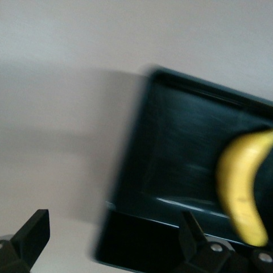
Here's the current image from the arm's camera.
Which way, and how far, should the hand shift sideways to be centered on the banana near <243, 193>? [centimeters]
Right 17.2 centimeters.
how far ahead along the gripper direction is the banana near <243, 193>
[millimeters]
Approximately 143 millimeters.
